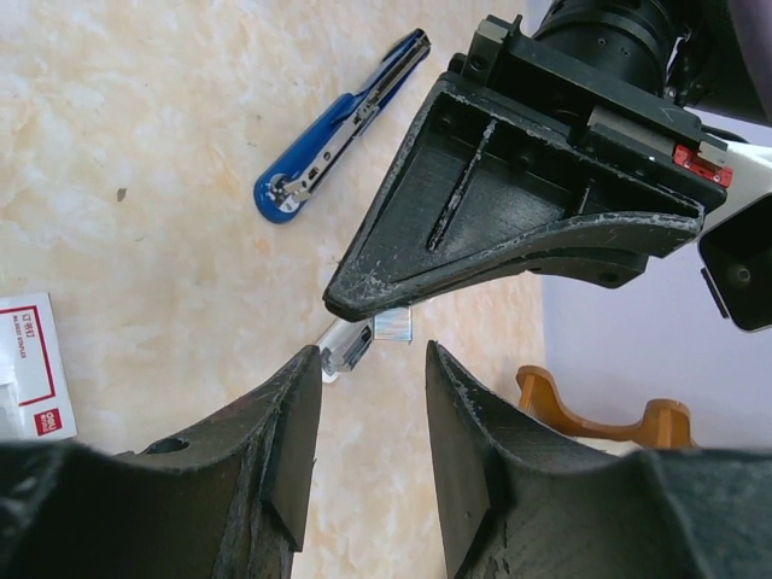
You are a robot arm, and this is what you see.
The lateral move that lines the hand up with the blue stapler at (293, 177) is 60 millimeters to the left.
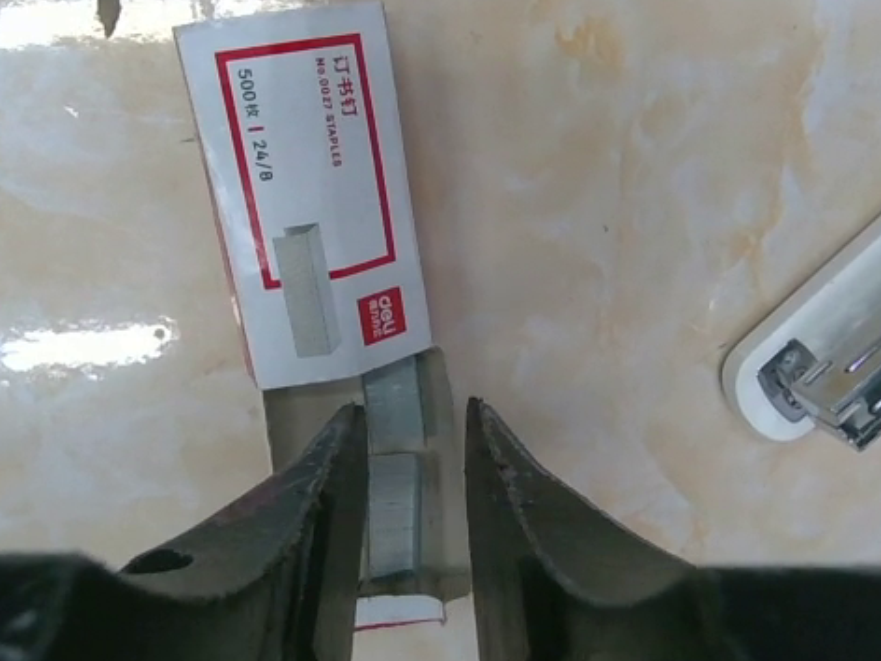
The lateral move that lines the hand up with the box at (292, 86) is 21 millimeters to the left.
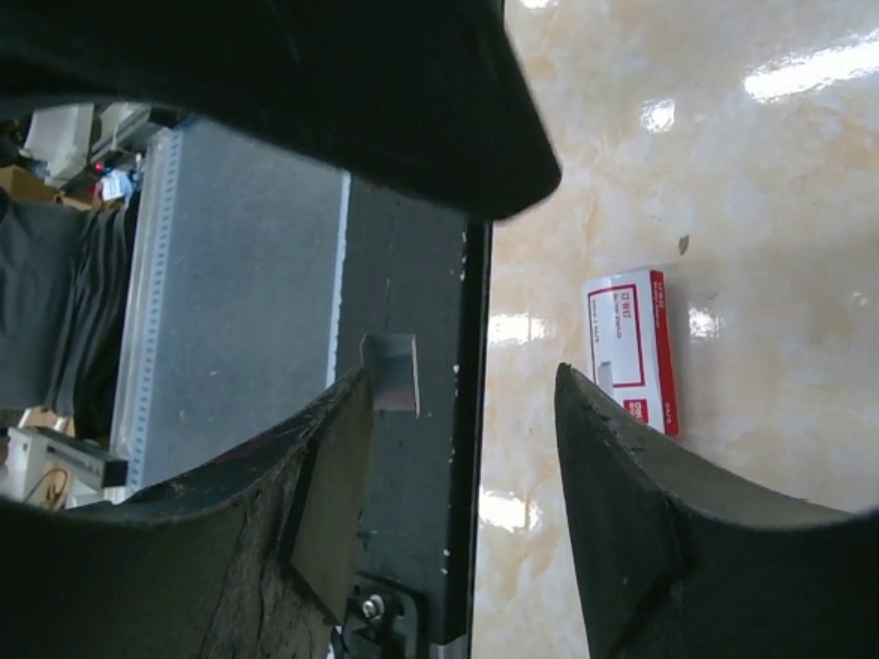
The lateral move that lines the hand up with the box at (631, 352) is 67 millimeters to the right.
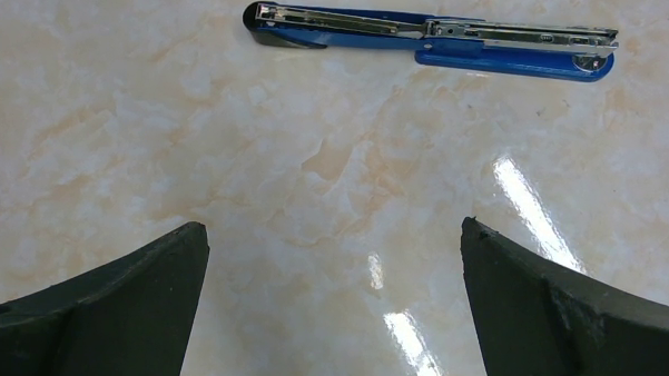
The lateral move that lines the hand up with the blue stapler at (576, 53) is 185 millimeters to the right.
